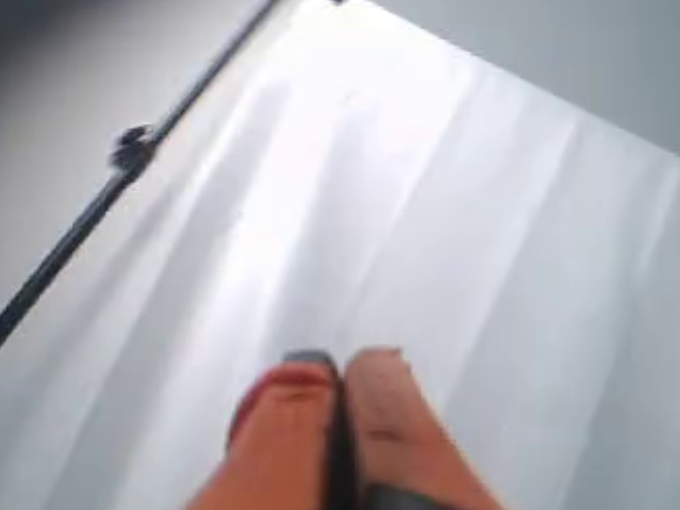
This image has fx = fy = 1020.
Operator: Who is nearer to the camera, point (618, 54) or point (264, 343)?
Robot: point (264, 343)
Operator: Who is nearer to the camera, point (664, 363) or point (115, 30)?
Robot: point (664, 363)
Operator: Judge whether point (123, 7) lies more than 100 cm away from the camera. Return a boolean.
Robot: true
Operator: Between point (123, 7) and point (618, 54), what's the distance (centimetres)?
Robot: approximately 61.5 cm
Operator: How far apart, point to point, are point (664, 363) and point (13, 216) (centimetres)?
Robot: approximately 70.9 cm
Operator: Say the depth of point (13, 216). [centimetres]
Robot: approximately 113.9 cm
Operator: Estimate depth: point (602, 1). [centimetres]
Robot: approximately 114.4 cm
Operator: Say how far point (264, 343) is from point (602, 1). [centimetres]
Robot: approximately 58.7 cm
